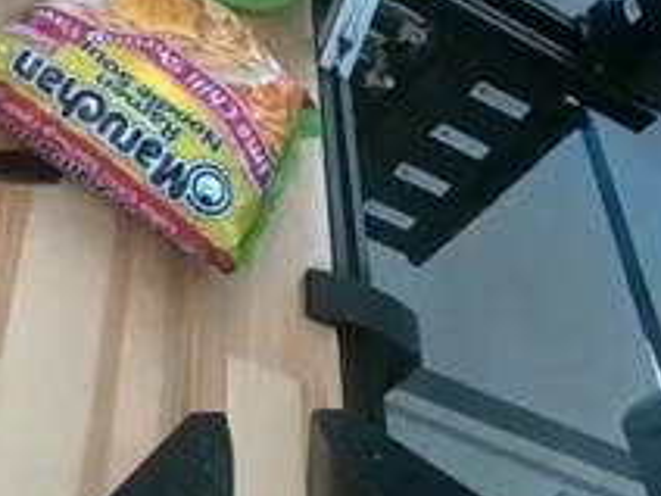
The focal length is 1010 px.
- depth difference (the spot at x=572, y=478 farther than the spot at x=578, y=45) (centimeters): 122.8
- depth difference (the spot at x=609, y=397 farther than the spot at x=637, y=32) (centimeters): 149.2
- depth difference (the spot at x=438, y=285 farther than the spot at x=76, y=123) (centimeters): 173.7
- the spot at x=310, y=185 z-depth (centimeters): 49.1
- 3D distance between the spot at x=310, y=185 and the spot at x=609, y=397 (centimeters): 185.5
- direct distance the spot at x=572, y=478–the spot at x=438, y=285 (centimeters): 45.1
